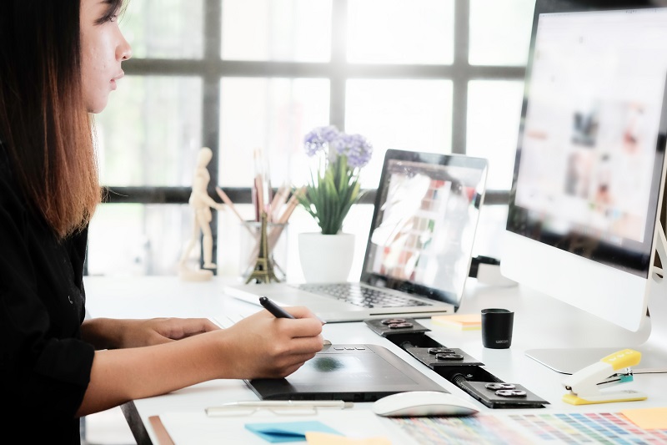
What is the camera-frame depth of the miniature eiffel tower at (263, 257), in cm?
234.6
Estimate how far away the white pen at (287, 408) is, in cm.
150.9
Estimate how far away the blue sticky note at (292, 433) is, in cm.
144.4
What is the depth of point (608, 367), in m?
1.600
